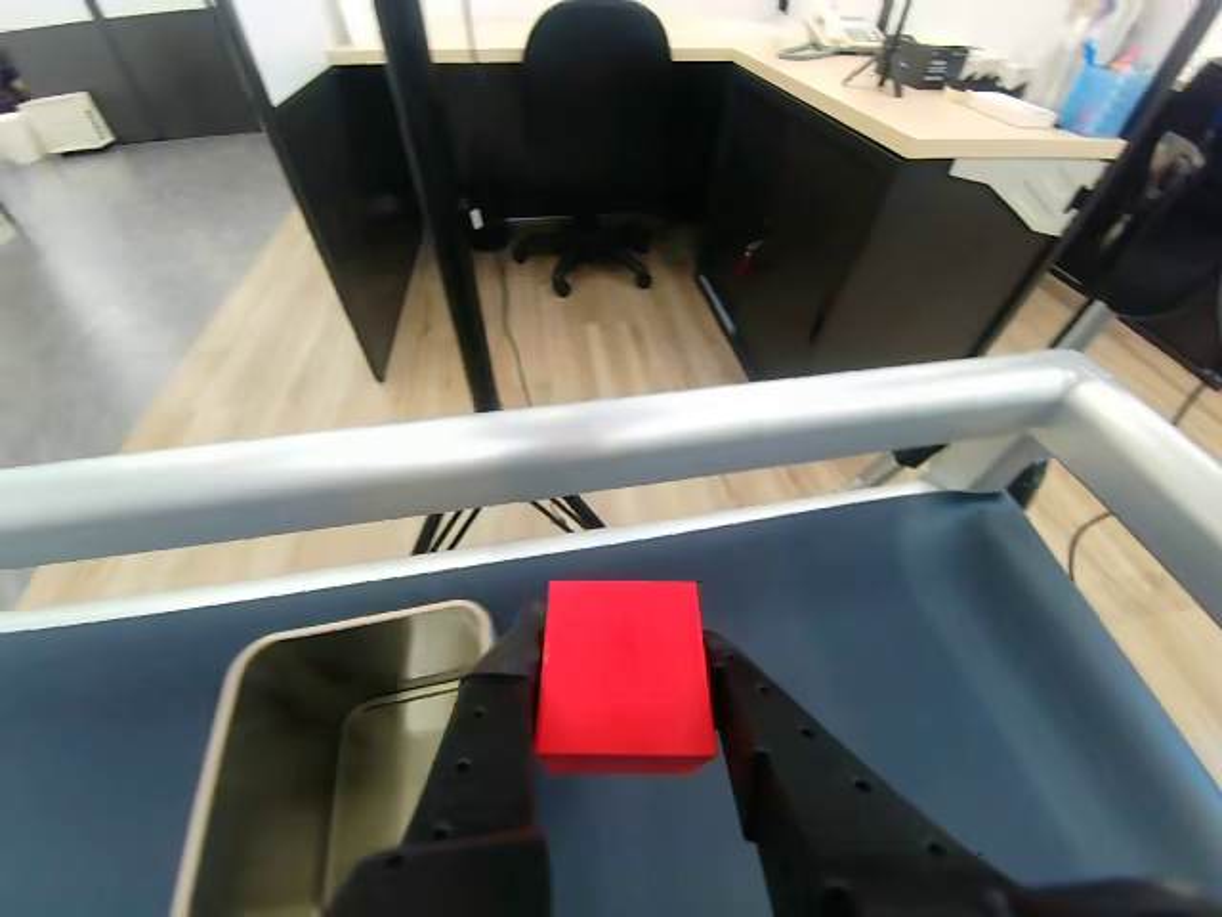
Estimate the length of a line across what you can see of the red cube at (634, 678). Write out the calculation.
Real span ≈ 4.0 cm
Edge pixels: (541, 678), (707, 678)
Span in the image = 707 − 541 = 166 px
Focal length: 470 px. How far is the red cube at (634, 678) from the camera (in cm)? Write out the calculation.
Distance = focal length × real span ÷ span in the image = 470 × 4.0 ÷ 166 = 11.3 cm
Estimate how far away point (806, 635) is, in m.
0.238
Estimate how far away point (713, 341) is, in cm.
134.4
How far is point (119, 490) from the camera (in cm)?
19.2
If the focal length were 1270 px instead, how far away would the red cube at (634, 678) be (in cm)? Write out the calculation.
Distance = focal length × real span ÷ span in the image = 1270 × 4.0 ÷ 166 = 30.6 cm
